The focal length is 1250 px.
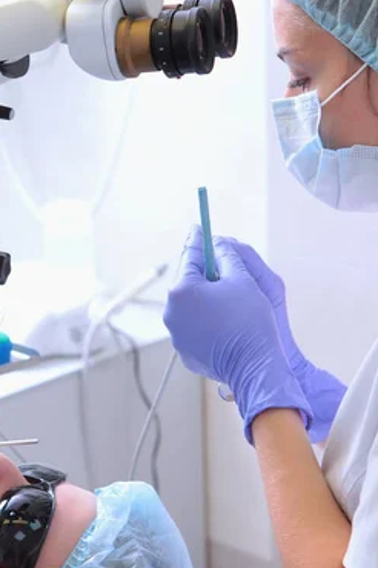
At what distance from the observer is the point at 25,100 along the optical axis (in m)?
2.68

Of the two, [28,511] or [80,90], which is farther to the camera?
[80,90]

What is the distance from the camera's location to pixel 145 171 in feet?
8.42

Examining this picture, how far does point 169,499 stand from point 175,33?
1.56 metres

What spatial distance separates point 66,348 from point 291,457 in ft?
3.48

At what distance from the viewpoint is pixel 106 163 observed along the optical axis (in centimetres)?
261

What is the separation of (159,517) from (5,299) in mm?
995

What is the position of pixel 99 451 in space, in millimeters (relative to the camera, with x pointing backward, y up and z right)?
(-2353, -316, -169)

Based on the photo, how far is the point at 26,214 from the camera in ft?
9.11

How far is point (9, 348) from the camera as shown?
6.81 feet

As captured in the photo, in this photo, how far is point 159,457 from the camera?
249cm

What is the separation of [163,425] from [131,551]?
1.12 m

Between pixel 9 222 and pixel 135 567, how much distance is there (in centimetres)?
157

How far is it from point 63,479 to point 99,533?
0.11 meters

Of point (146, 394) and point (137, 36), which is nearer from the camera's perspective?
point (137, 36)

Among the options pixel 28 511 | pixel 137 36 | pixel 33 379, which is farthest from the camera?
pixel 33 379

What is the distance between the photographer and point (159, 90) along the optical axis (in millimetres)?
2486

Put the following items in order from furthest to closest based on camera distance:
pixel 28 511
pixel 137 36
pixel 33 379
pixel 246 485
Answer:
1. pixel 246 485
2. pixel 33 379
3. pixel 28 511
4. pixel 137 36

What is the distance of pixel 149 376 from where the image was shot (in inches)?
95.1

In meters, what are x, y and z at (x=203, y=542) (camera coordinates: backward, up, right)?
(-2.67, -0.55, 0.03)

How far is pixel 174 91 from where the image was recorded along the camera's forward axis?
245 cm

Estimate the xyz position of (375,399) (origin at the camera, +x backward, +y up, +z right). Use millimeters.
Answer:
(-1213, -111, 180)

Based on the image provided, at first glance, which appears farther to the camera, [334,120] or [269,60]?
[269,60]
